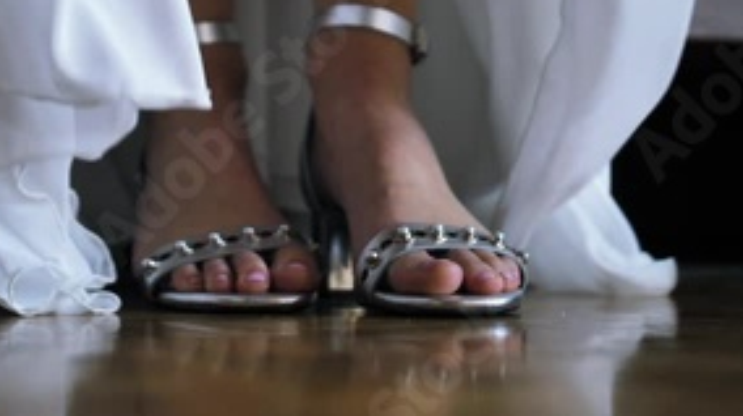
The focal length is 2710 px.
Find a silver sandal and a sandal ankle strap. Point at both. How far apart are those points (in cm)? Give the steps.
Silver sandal: at (398, 234), depth: about 159.9 cm
Sandal ankle strap: at (375, 24), depth: about 168.9 cm
Gap across the image: about 12.5 cm
Depth gap = 168.9 - 159.9 = 9.0 cm
Total distance = sqrt(gap across the image^2 + depth gap^2) = sqrt(12.5^2 + 9.0^2) = 15.4 cm
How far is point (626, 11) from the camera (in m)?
1.663
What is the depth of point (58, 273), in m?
1.548
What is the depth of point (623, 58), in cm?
167.2
